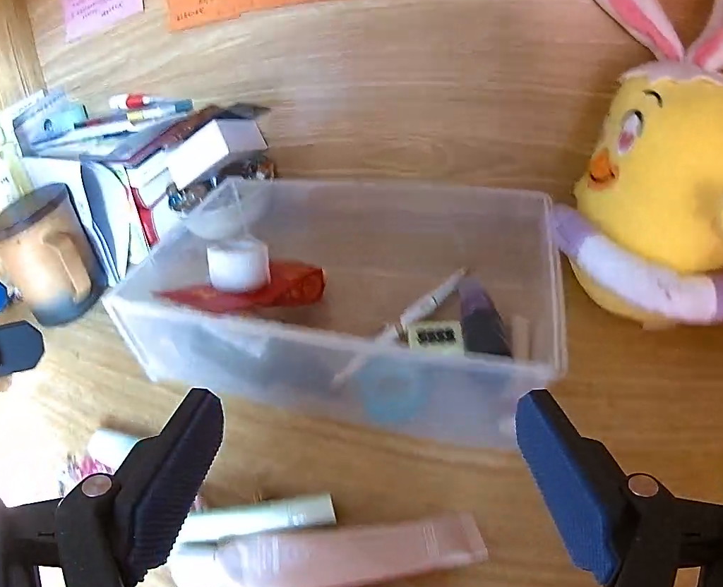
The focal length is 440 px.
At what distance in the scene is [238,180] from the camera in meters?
0.35

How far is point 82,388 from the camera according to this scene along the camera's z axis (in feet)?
0.94

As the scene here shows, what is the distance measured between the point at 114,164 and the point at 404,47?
282mm

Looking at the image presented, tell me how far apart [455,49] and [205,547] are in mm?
382

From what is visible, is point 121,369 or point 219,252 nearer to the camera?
point 219,252

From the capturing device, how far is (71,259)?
29.7 cm

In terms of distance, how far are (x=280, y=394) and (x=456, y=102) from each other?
273mm

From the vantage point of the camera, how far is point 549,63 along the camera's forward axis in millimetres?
293

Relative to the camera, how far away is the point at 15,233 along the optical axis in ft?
0.91

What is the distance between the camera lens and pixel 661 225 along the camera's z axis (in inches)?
7.78

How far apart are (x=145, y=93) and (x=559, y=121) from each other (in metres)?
0.44

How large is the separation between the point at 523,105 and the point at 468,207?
0.12 m

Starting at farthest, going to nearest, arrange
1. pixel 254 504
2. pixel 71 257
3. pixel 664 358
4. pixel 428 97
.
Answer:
pixel 428 97 > pixel 71 257 > pixel 664 358 > pixel 254 504

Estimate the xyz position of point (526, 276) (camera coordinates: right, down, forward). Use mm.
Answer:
(126, -13, 318)

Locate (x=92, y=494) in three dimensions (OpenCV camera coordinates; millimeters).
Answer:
(-50, 38, 63)

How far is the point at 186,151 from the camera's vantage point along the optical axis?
0.37 metres

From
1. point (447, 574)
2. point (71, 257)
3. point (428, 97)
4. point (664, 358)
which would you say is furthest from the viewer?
point (428, 97)

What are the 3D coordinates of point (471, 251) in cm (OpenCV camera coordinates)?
(8.4, -3.2, 32.4)

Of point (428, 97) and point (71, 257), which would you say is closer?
point (71, 257)

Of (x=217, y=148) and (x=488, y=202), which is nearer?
(x=488, y=202)

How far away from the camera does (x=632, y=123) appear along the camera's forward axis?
0.689ft

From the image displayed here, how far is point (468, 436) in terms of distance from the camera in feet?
0.72
